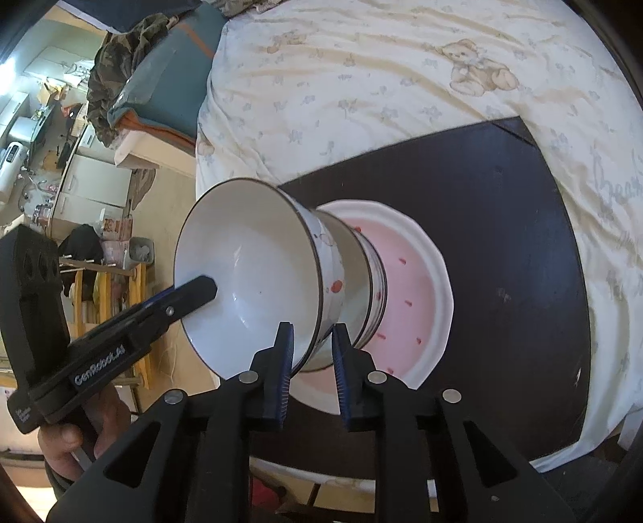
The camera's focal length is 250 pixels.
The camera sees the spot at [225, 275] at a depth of 6 in.
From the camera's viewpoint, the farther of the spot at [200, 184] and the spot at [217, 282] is the spot at [200, 184].
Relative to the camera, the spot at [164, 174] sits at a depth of 62 in.
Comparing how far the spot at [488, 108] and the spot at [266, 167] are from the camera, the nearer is the spot at [488, 108].
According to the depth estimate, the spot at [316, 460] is 10 in from the camera.
